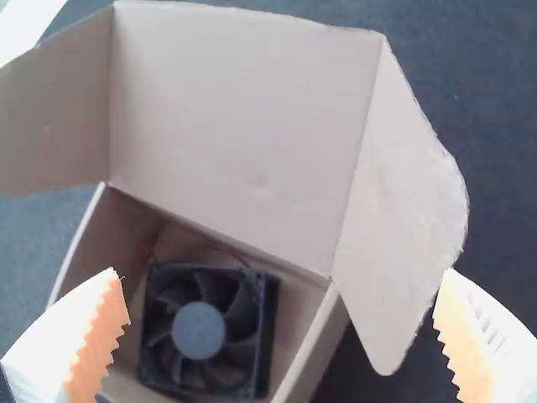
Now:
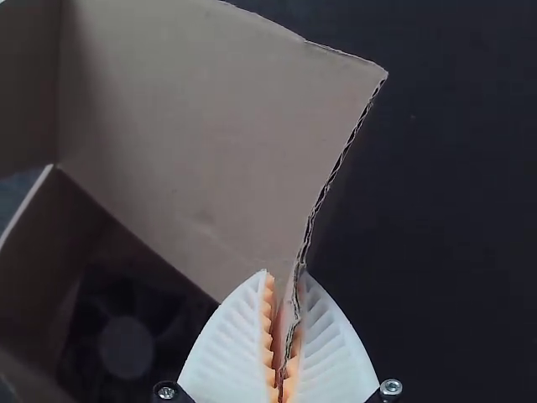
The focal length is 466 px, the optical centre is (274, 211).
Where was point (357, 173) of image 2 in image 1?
hidden
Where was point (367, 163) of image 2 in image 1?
hidden
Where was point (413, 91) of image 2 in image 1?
[450, 78]
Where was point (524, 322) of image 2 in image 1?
out of view
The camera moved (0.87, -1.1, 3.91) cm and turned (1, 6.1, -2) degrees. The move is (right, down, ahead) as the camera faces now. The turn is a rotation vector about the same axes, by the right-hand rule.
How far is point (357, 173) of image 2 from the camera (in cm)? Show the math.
In image 1: hidden, so can't triangulate
Estimated depth ≈ 32.2 cm
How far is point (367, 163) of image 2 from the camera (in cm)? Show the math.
In image 1: hidden, so can't triangulate
Estimated depth ≈ 32.3 cm
